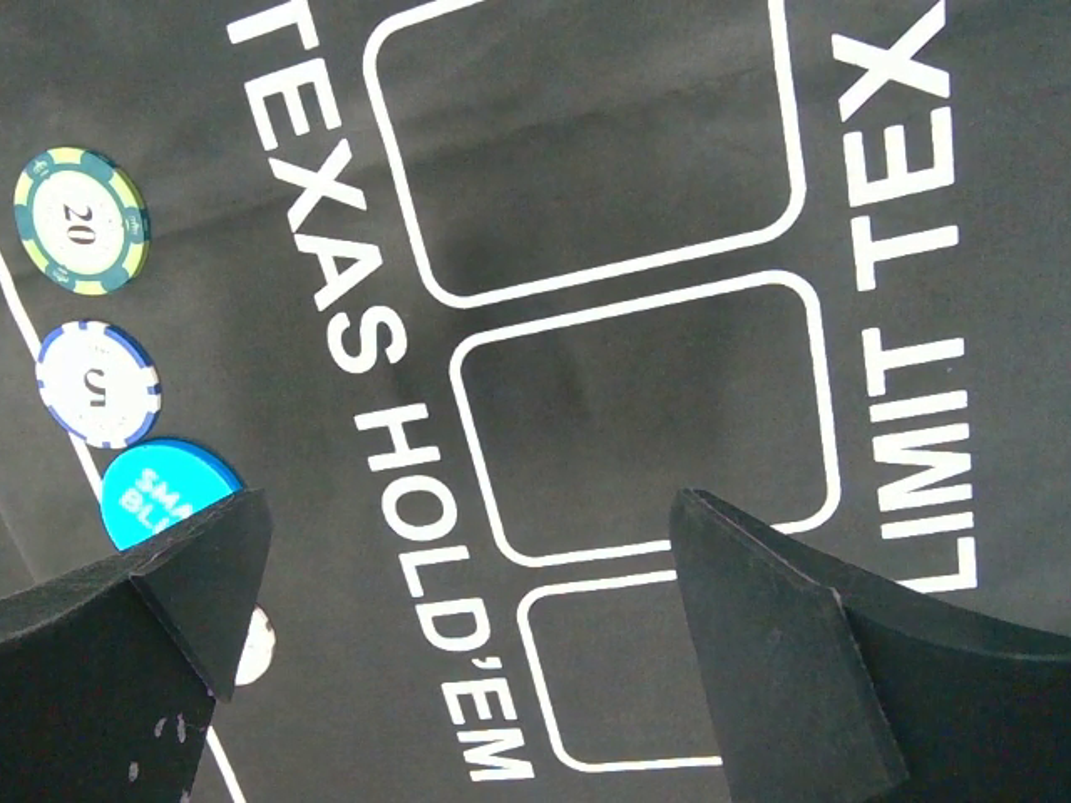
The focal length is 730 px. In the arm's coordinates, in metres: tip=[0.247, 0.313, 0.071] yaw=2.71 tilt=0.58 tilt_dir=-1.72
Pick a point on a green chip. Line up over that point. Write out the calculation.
Green chip: pixel (79, 209)
Going straight down, the gripper lands at: (503, 418)
Gap right in the image ≈ -0.118 m
Gap up in the image ≈ 0.055 m
Image right, in the arm's axes = (cos(yaw), sin(yaw)) = (cos(2.71), sin(2.71)) = (-0.908, 0.418)
Image up, in the arm's axes = (-sin(yaw), cos(yaw)) = (-0.418, -0.908)
Move = gap right × image right + gap up × image up = -0.118 × (-0.908, 0.418) + 0.055 × (-0.418, -0.908) = (0.084, -0.099) m
Goal = tip + move = (0.247, 0.313) + (0.084, -0.099) = (0.331, 0.214) m
Distance to move = √(0.084² + (-0.099)²) = 0.130 m
Already lined up (within 0.02 m)? 0.130 ≥ 0.02, so no
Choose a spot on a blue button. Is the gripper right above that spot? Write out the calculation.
Blue button: pixel (168, 477)
Going straight down, the gripper lands at: (503, 418)
Gap right in the image ≈ -0.102 m
Gap up in the image ≈ -0.024 m
Image right, in the arm's axes = (cos(yaw), sin(yaw)) = (cos(2.71), sin(2.71)) = (-0.908, 0.418)
Image up, in the arm's axes = (-sin(yaw), cos(yaw)) = (-0.418, -0.908)
Move = gap right × image right + gap up × image up = -0.102 × (-0.908, 0.418) + (-0.024) × (-0.418, -0.908) = (0.103, -0.021) m
Goal = tip + move = (0.247, 0.313) + (0.103, -0.021) = (0.350, 0.292) m
Distance to move = √(0.103² + (-0.021)²) = 0.105 m
Lined up (within 0.02 m)? 0.105 ≥ 0.02, so no
